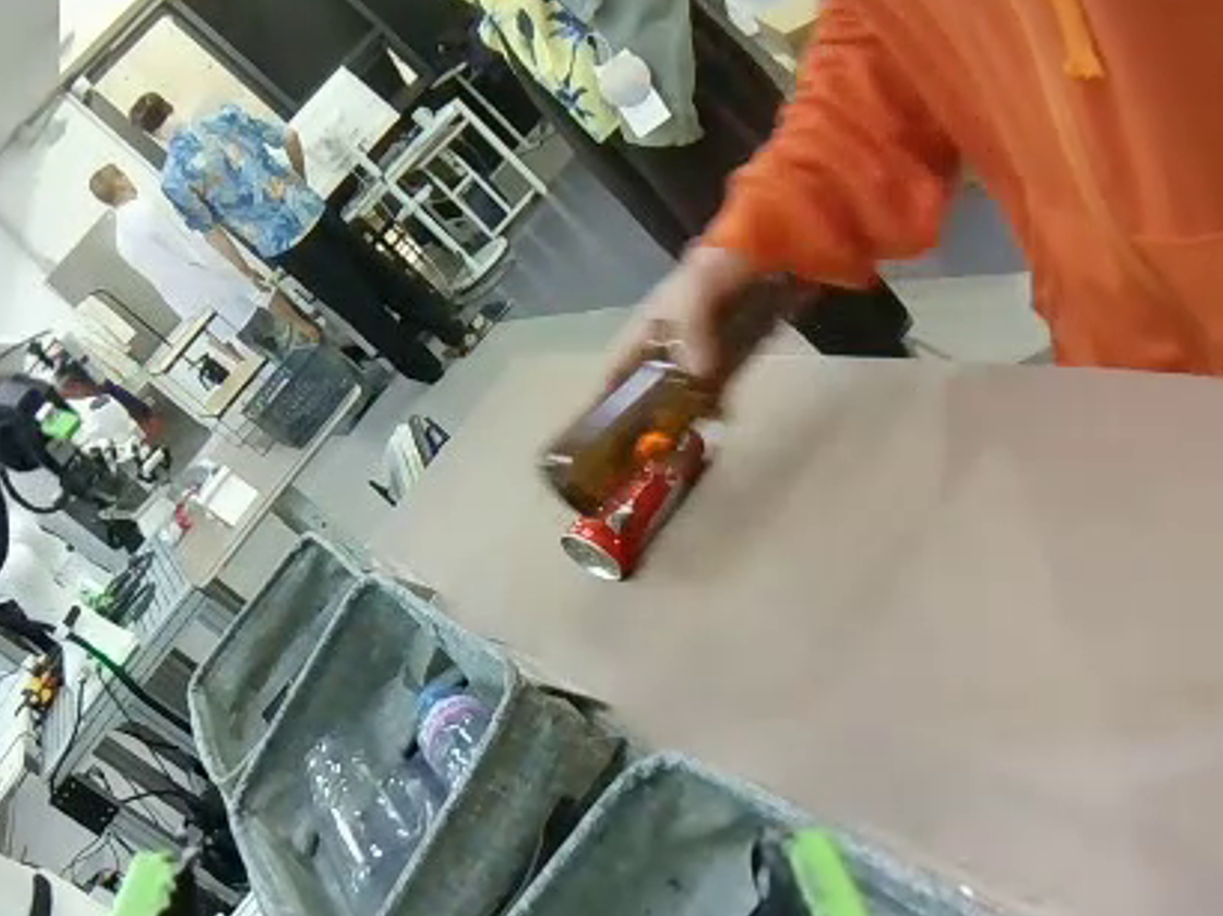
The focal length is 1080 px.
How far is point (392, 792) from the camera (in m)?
0.794
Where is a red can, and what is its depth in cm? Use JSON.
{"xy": [604, 541], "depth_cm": 74.5}
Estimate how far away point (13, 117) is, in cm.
498.5
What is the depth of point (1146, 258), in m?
0.423
